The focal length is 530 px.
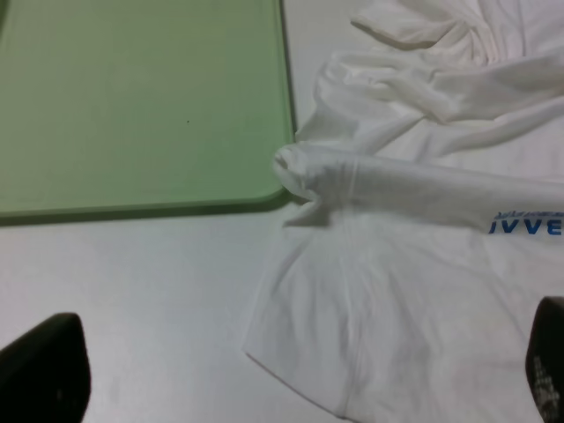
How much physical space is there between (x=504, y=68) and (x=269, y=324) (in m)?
0.305

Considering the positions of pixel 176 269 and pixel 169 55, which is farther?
pixel 169 55

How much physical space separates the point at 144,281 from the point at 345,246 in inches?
5.78

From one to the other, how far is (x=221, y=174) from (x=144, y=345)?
0.144 m

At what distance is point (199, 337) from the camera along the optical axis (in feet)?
1.178

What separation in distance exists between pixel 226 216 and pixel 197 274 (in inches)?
2.02

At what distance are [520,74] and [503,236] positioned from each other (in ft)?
0.543

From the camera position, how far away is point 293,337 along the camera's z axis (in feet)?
1.180

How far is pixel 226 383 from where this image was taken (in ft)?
1.128

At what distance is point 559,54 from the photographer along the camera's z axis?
0.493m

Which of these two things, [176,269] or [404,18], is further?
[404,18]

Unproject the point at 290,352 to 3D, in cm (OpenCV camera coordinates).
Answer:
(0.6, 9.4, 35.5)

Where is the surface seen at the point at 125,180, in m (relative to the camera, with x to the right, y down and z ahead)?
(-0.122, -0.023, 0.421)

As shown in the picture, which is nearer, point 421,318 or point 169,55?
point 421,318

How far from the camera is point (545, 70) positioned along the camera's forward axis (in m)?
0.480

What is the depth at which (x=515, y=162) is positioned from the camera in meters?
0.430

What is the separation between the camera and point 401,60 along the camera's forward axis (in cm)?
48.3

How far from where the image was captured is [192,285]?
378mm

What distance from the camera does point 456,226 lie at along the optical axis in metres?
0.403

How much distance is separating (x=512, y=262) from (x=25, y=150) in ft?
1.262

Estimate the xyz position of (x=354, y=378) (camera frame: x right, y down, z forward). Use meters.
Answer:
(0.047, 0.109, 0.347)
